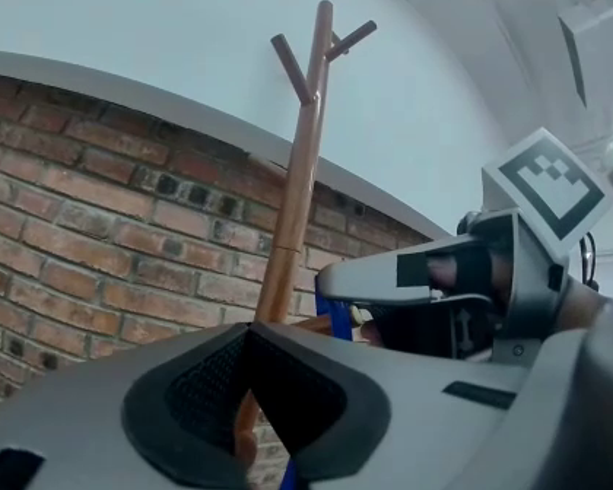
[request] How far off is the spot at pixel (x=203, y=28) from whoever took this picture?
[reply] about 24.4 cm
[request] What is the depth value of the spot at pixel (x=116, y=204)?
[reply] about 28.9 cm
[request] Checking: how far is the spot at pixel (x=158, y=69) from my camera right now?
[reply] about 21.0 cm
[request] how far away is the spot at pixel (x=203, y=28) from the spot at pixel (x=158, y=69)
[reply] about 13.2 cm
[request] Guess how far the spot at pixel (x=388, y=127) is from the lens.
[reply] about 50.4 cm
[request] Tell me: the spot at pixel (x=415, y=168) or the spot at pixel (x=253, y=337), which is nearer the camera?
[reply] the spot at pixel (x=253, y=337)
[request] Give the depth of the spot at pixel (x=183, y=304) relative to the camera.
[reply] about 36.3 cm
